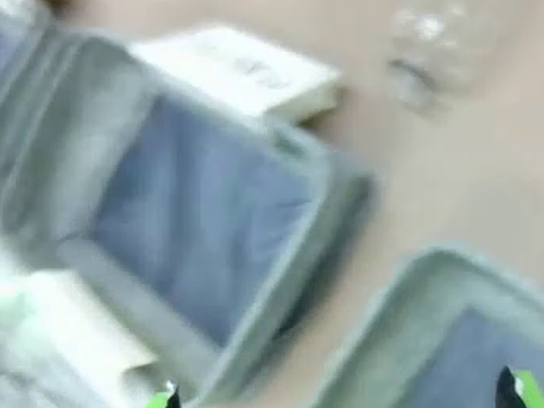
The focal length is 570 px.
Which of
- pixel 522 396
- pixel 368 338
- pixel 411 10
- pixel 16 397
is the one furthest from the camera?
pixel 16 397

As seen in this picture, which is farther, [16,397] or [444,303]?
[16,397]

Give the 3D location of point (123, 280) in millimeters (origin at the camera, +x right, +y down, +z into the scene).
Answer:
(-133, 66, 498)

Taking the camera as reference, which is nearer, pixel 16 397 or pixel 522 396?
pixel 522 396

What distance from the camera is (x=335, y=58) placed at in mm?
506

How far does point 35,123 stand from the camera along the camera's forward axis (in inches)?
18.88

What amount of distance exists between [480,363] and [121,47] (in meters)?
0.380

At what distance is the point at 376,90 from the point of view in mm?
478

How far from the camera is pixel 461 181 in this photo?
423 millimetres

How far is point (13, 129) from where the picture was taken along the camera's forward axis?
485mm

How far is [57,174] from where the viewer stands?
51.9cm

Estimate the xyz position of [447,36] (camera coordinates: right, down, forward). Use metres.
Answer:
(0.144, -0.144, 0.455)

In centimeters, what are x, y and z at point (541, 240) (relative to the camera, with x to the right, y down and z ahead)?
(19.4, 2.3, 38.1)

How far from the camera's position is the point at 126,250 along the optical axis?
0.509 metres

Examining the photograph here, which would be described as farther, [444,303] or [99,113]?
[99,113]

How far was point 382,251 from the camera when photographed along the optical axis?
1.442 feet

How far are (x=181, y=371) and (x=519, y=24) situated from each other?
0.384 m

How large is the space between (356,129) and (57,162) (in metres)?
0.274

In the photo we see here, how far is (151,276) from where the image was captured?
0.488m

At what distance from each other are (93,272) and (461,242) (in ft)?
1.043

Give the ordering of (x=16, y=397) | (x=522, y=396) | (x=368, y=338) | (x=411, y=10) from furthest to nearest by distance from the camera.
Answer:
(x=16, y=397) > (x=411, y=10) > (x=368, y=338) > (x=522, y=396)

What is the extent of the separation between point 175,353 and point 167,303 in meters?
0.055

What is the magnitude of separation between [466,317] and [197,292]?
0.217 m
